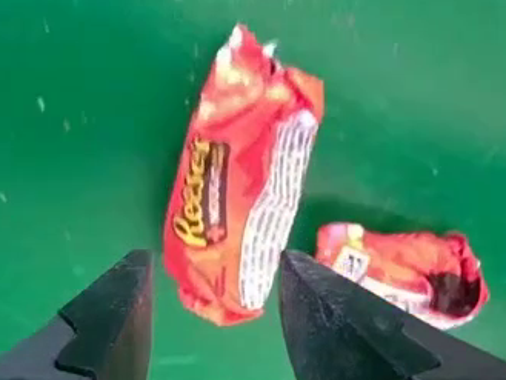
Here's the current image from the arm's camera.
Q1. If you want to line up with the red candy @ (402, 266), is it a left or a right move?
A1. right

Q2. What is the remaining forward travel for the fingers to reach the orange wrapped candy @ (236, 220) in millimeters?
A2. roughly 27 millimetres

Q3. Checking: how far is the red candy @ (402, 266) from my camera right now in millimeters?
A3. roughly 151 millimetres

